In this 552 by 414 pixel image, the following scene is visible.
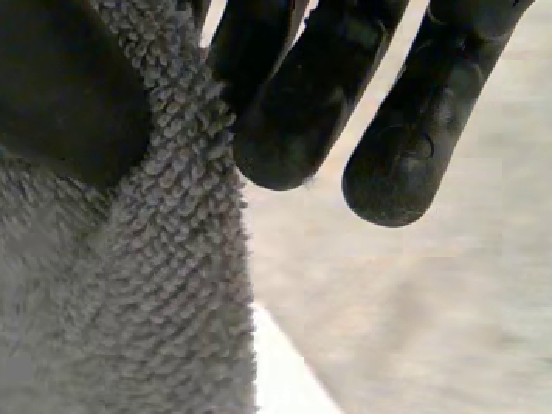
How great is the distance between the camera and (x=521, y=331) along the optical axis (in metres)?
0.493

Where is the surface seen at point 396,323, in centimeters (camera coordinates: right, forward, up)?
(10.1, 53.6, -10.0)

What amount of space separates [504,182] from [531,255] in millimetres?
62

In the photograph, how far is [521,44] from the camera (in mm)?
528

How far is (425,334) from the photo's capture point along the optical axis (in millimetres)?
524

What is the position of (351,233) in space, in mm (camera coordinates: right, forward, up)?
(66, 566, -24)

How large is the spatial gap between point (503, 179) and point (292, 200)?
7.32 inches

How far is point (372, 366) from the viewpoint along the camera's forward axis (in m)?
0.539

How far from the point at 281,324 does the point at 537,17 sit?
339 millimetres

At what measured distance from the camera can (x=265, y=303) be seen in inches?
23.39

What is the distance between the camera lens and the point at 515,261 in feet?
1.649

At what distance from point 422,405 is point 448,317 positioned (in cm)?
7.6

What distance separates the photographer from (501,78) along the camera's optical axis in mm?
530

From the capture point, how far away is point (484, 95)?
21.03 inches

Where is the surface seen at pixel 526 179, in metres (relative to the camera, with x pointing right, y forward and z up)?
(0.195, 0.509, 0.021)

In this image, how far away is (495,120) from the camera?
1.729ft

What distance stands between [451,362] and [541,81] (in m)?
0.235

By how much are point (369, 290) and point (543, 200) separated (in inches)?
6.10
